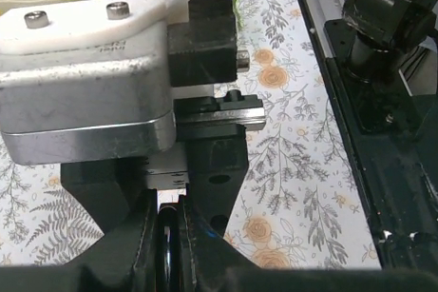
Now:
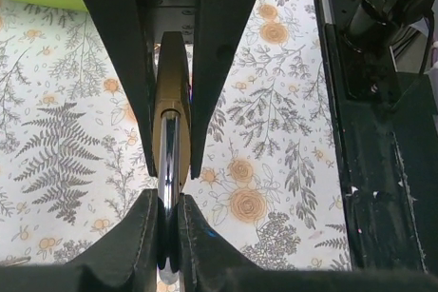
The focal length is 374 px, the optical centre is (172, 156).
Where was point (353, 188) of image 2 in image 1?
[386, 233]
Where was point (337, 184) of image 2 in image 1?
[367, 231]
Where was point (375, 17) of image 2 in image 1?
[376, 47]
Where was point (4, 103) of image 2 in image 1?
[11, 191]
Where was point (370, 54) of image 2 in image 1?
[378, 83]
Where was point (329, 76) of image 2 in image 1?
[339, 112]
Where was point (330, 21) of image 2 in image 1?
[330, 55]
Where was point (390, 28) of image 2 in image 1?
[394, 54]
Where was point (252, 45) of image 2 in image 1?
[252, 93]
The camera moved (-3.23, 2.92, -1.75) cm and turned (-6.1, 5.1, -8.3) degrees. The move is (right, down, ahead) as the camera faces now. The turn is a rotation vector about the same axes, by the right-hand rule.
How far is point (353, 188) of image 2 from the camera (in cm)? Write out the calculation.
Match in image 1: (386, 233)
Lens distortion: small
Without the rotation = (386, 233) rotated by (6.1, -5.1, 8.3) degrees = (331, 216)
Disparity in y = 216 - 188 = 28 px
Pixels from centre = 216 - 156 = 60 px
Depth = (focal length * move down - pixels from centre * move ahead) / disparity = (374 * 2.92 - 60 * (-1.75)) / 28 = (1092.08 - (-105)) / 28 = 1197.08 / 28 = 42.8 cm
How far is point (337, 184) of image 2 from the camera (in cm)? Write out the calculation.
Match in image 1: (367, 231)
Lens distortion: small
Without the rotation = (367, 231) rotated by (6.1, -5.1, 8.3) degrees = (314, 212)
Disparity in y = 212 - 184 = 28 px
Pixels from centre = 212 - 156 = 56 px
Depth = (focal length * move down - pixels from centre * move ahead) / disparity = (374 * 2.92 - 56 * (-1.75)) / 28 = (1092.08 - (-98)) / 28 = 1190.08 / 28 = 42.5 cm
